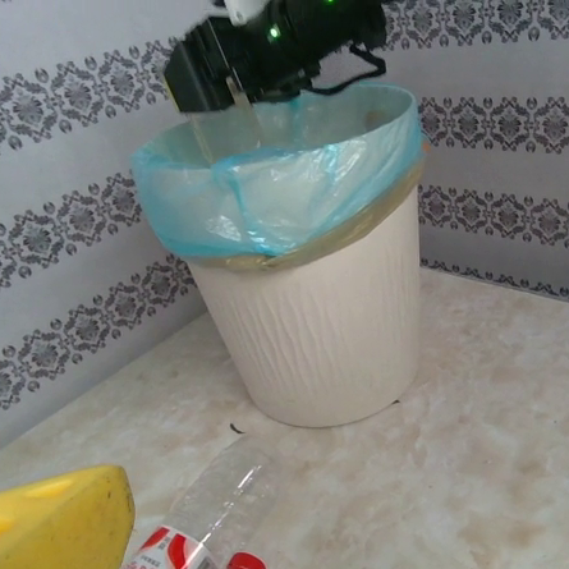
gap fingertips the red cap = 341 mm
